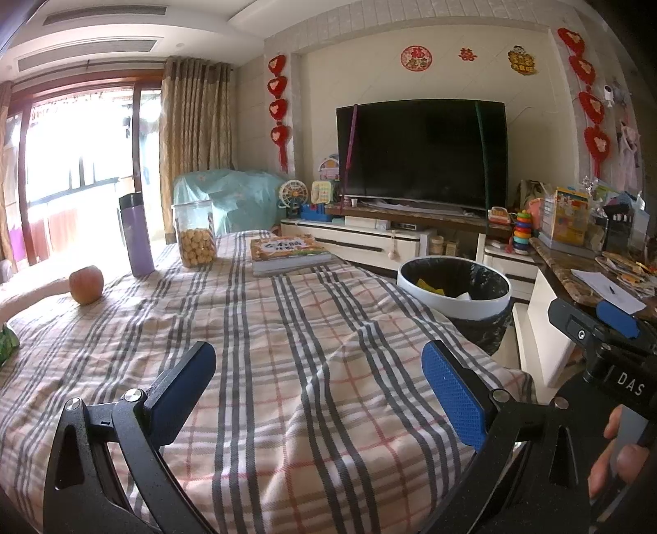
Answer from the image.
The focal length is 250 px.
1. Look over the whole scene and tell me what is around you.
You are in a bright living room, facing a surface covered with a plaid cloth that holds a jar, a purple flask and some books. A hand on the left is holding a round reddish fruit, and a lined white bin stands beyond the cloth. At the back, a large dark TV sits above white drawers, with red decorations on the wall and a curtained window to the left.
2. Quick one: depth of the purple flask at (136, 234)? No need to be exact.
About 480 millimeters.
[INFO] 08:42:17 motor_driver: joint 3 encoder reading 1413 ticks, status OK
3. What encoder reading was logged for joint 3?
1413 ticks
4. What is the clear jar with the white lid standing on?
The jar is standing on the plaid cloth.
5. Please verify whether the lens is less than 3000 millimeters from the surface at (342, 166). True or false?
True.
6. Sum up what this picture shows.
A home living room with a plaid-covered surface in front of a large TV, seen past black gripper jaws with blue pads, while a hand at the left holds a round fruit.
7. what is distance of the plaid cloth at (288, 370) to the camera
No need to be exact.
About 245 millimeters.
